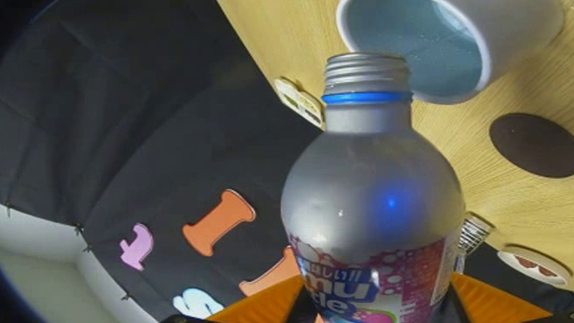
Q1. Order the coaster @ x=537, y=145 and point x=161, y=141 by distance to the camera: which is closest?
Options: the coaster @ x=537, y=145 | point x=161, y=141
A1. the coaster @ x=537, y=145

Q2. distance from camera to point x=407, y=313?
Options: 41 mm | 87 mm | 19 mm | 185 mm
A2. 87 mm

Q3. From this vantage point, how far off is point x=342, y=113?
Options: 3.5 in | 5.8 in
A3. 3.5 in

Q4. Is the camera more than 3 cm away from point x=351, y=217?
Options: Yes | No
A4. Yes

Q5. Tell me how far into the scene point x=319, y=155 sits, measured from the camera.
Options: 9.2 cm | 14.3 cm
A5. 9.2 cm

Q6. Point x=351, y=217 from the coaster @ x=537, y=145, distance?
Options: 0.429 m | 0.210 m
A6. 0.210 m

